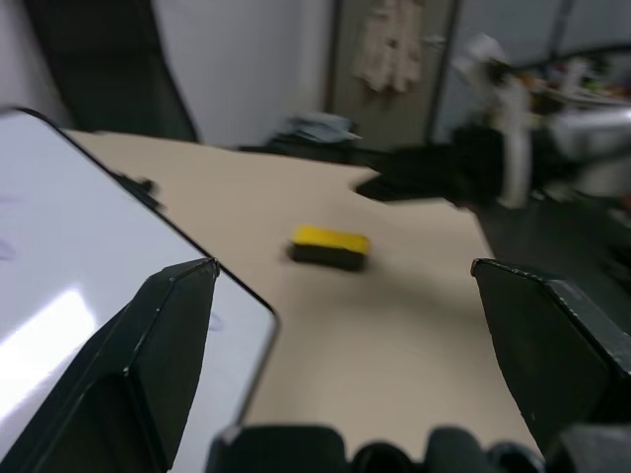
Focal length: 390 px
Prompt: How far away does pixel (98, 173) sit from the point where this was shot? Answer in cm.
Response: 22.6 cm

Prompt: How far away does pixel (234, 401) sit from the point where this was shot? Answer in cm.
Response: 20.8 cm

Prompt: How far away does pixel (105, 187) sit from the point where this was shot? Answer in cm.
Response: 22.4 cm

